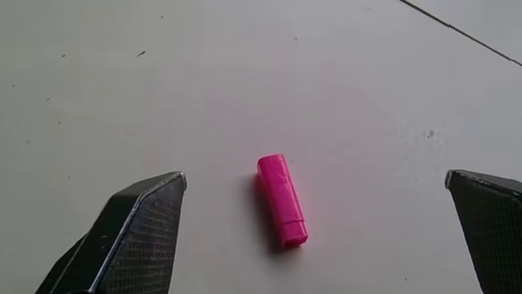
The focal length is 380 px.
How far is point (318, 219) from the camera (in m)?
0.146
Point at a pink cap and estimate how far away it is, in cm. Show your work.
Position in the image: (281, 201)
Edge pixels: (268, 155), (297, 245)
Size in the image = √((297 − 268)² + (245 − 155)²) = 95 px
Real size ≈ 3.6 cm
Distance = focal length × real size / size in the image = 380 × 3.6 / 95 = 14.4 cm
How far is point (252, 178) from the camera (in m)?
0.154
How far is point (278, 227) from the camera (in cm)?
13.8
